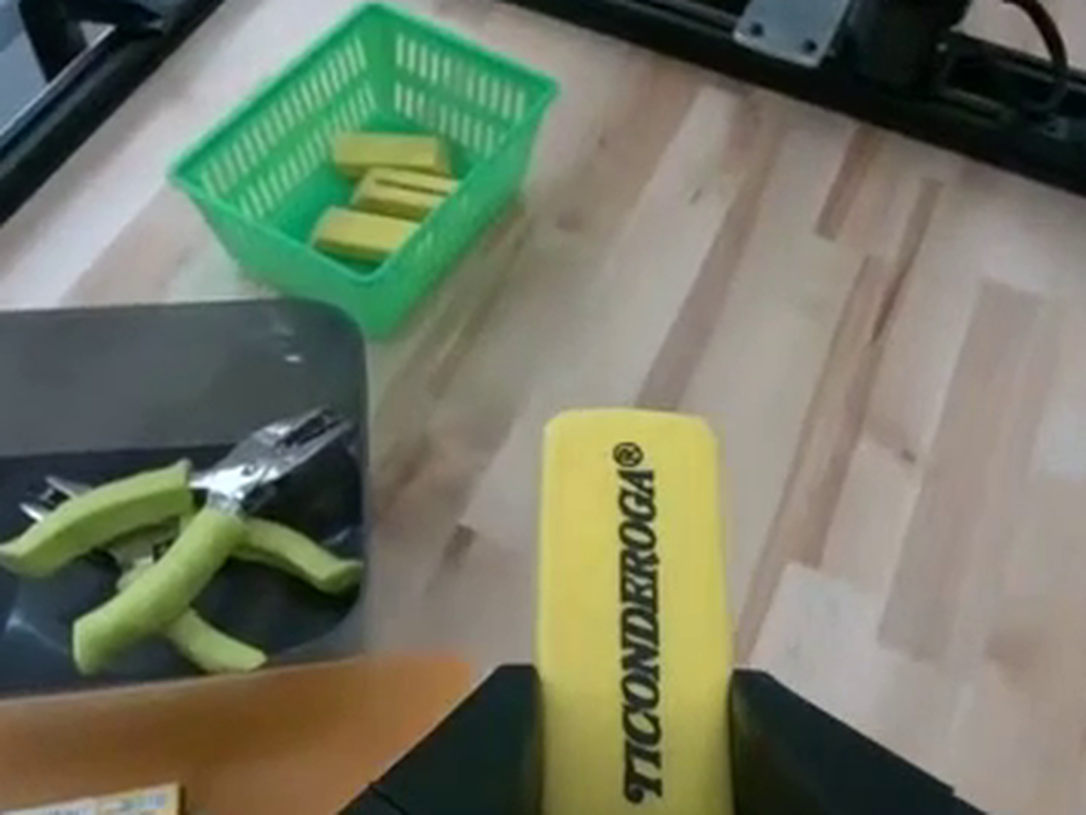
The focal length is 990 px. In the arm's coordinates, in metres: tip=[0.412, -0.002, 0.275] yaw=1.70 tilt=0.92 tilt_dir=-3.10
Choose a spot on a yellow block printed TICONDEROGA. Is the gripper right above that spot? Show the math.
Yellow block printed TICONDEROGA: at (629, 666)
Spot straight below the gripper: (630, 713)
Error right in the picture: about -0.002 m
Error up in the picture: about 0.000 m
Picture right, in the arm's axes = (cos(yaw), sin(yaw)) = (cos(1.70), sin(1.70)) = (-0.129, 0.992)
Picture up, in the arm's axes = (-sin(yaw), cos(yaw)) = (-0.992, -0.129)
Move = error right * picture right + error up * picture up = -0.002 * (-0.129, 0.992) + 0.000 * (-0.992, -0.129) = (0.000, -0.002) m
Target = tip + move = (0.412, -0.002) + (0.000, -0.002) = (0.412, -0.004) m
Length of the move = sqrt(0.000^2 + (-0.002)^2) = 0.002 m
Lined up (within 0.02 m)? 0.002 < 0.02, so yes
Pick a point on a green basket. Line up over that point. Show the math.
Green basket: at (257, 166)
Spot straight below the gripper: (630, 713)
Error right in the picture: about -0.119 m
Error up in the picture: about 0.345 m
Picture right, in the arm's axes = (cos(yaw), sin(yaw)) = (cos(1.70), sin(1.70)) = (-0.129, 0.992)
Picture up, in the arm's axes = (-sin(yaw), cos(yaw)) = (-0.992, -0.129)
Move = error right * picture right + error up * picture up = -0.119 * (-0.129, 0.992) + 0.345 * (-0.992, -0.129) = (-0.327, -0.163) m
Target = tip + move = (0.412, -0.002) + (-0.327, -0.163) = (0.085, -0.165) m
Length of the move = sqrt((-0.327)^2 + (-0.163)^2) = 0.365 m
Lined up before the move (within 0.02 m)? 0.365 >= 0.02, so no
